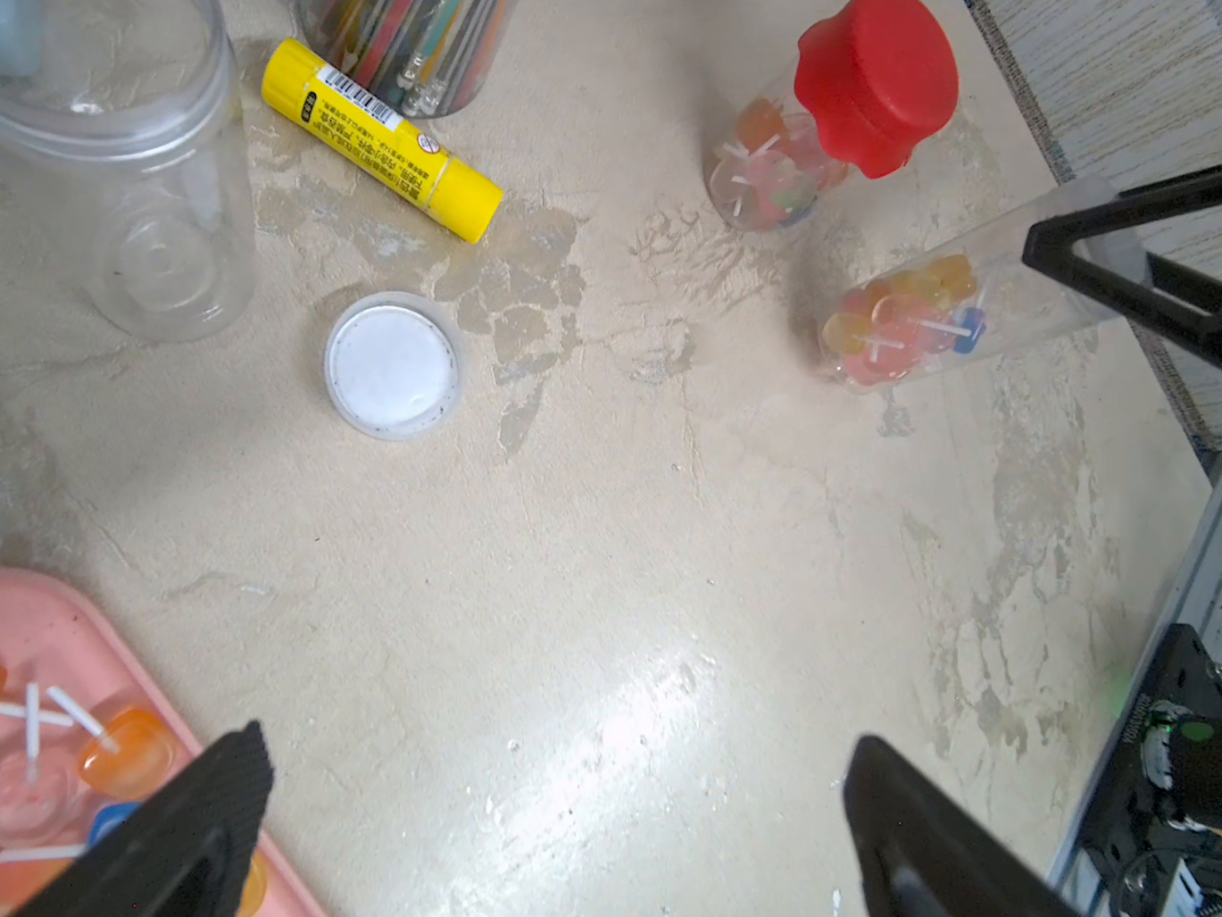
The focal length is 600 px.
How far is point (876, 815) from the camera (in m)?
0.088
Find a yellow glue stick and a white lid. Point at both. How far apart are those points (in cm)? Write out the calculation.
Yellow glue stick: at (379, 137), depth ≈ 23.1 cm
White lid: at (393, 366), depth ≈ 24.0 cm
Offset in the image plane ≈ 8.2 cm
Depth offset = 24.0 − 23.1 = 0.9 cm
Distance = √(offset in the image plane² + depth offset²) = √(8.2² + 0.9²) = 8.2 cm
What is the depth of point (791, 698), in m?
0.293
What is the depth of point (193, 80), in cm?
12.1
